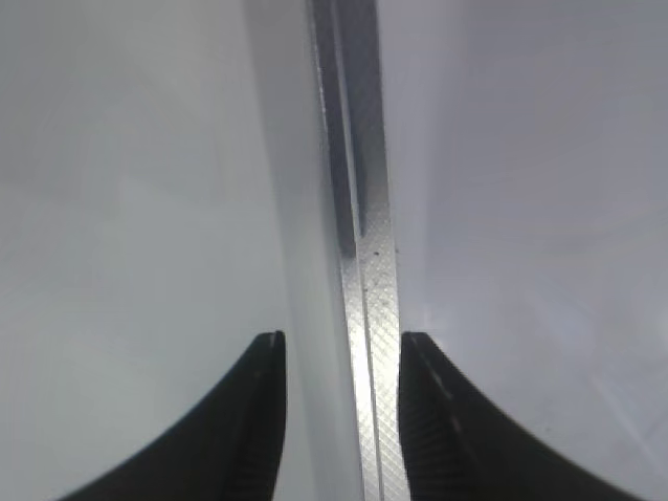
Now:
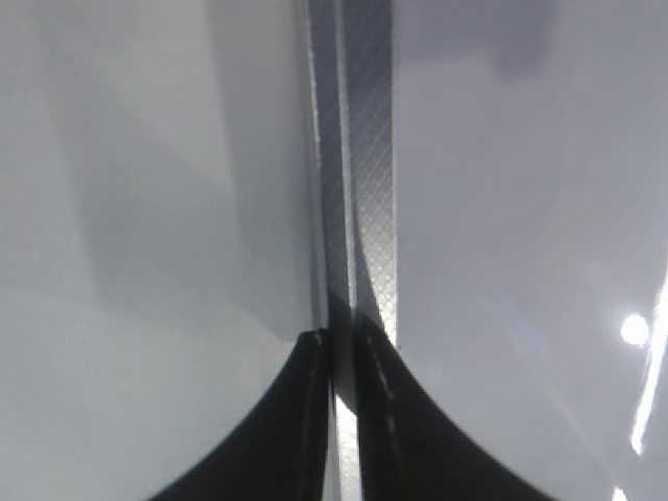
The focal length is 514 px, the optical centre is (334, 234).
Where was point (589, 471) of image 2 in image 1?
[570, 377]
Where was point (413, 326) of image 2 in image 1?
[410, 234]
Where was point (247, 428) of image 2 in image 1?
on the gripper
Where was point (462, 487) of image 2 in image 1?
on the gripper
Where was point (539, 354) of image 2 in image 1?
[518, 264]
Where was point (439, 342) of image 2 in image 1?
[432, 248]
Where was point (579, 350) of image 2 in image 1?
[552, 262]
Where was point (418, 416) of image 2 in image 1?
on the gripper
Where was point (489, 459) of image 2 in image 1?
on the gripper
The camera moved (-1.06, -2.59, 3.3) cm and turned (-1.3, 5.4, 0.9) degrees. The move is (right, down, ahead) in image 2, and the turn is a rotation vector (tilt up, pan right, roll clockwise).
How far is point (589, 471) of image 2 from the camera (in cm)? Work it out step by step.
Same point in image 1: (570, 377)
Lens distortion: small
Corrected for the turn = (570, 377) rotated by (1.3, -5.4, -0.9) degrees = (514, 356)
Disparity in y = 356 - 471 = -115 px
Pixels from centre = 356 - 234 = 122 px
Depth = (focal length × move down - pixels from centre × move ahead) / disparity = (514 × (-2.59) - 122 × 3.3) / (-115) = (-1331.26 - 402.6) / (-115) = -1733.86 / (-115) = 15.1 cm
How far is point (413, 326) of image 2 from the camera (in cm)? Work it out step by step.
Same point in image 1: (410, 234)
Lens distortion: small
Corrected for the turn = (410, 234) rotated by (1.3, -5.4, -0.9) degrees = (361, 222)
Disparity in y = 222 - 326 = -104 px
Pixels from centre = 222 - 234 = -12 px
Depth = (focal length × move down - pixels from centre × move ahead) / disparity = (514 × (-2.59) - (-12) × 3.3) / (-104) = (-1331.26 - (-39.6)) / (-104) = -1291.66 / (-104) = 12.4 cm
